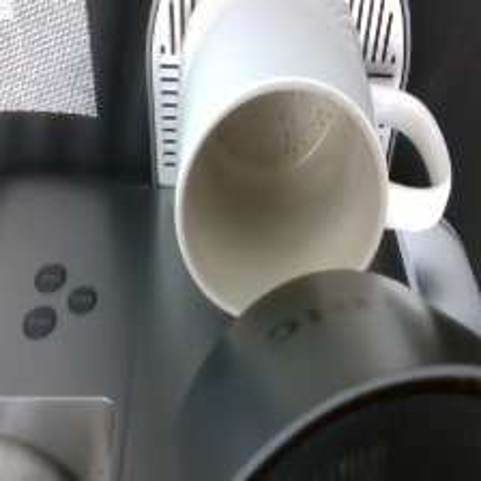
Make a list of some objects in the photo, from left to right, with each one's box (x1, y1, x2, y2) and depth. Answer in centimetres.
- gray coffee machine: [0, 0, 481, 481], 27.2 cm
- white textured cloth: [0, 0, 97, 116], 32.1 cm
- white slotted drip tray: [150, 0, 410, 187], 29.3 cm
- white mug: [176, 0, 451, 316], 31.6 cm

